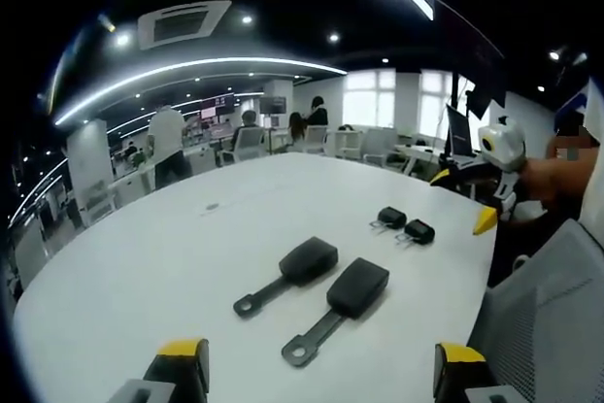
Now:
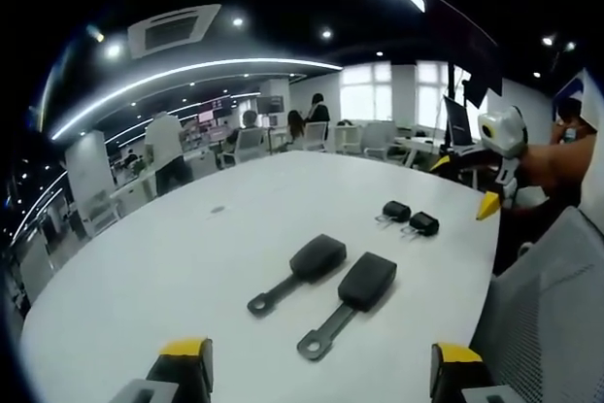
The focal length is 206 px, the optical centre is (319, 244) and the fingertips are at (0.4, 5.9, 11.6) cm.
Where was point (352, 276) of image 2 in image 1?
[342, 281]
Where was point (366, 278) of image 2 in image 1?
[357, 284]
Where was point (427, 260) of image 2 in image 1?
[421, 269]
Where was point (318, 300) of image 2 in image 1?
[306, 304]
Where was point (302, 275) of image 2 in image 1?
[291, 278]
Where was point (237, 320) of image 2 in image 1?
[222, 321]
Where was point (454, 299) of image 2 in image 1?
[447, 310]
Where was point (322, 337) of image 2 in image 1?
[308, 343]
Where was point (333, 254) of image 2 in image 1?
[324, 258]
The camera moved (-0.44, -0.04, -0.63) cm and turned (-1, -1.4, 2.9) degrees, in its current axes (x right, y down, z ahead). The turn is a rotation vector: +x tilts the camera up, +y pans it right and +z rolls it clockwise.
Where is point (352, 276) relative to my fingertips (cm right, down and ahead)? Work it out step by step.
In image 1: (342, 281)
Lens distortion: small
With the camera's turn undone = (342, 281) rotated by (1, 1.4, -2.9) degrees = (349, 276)
Shift in x = 349 - 352 = -3 px, too small to triangulate
Depth ≈ 24.3 cm
Right of the camera = (x - centre x) * depth / focal length = (352 - 319) * 24.3 / 206 = 3.9 cm
Down from the camera = (y - centre y) * depth / focal length = (276 - 244) * 24.3 / 206 = 3.8 cm
Offset = (right, down, depth) - fingertips = (3.9, 3.8, 24.3) - (0.4, 5.9, 11.6) = (3.5, -2.1, 12.7) cm
Would closing now pinch that exact spot? no
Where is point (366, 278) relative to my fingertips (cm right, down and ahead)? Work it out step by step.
In image 1: (357, 284)
Lens distortion: small
With the camera's turn undone = (357, 284) rotated by (1, 1.4, -2.9) degrees = (364, 278)
Shift in x = 364 - 366 = -2 px, too small to triangulate
Depth ≈ 23.9 cm
Right of the camera ≈ 5.7 cm
Down from the camera ≈ 4.0 cm
Offset = (right, down, depth) - fingertips = (5.7, 4.0, 23.9) - (0.4, 5.9, 11.6) = (5.3, -1.9, 12.3) cm
Would closing now pinch that exact spot? no
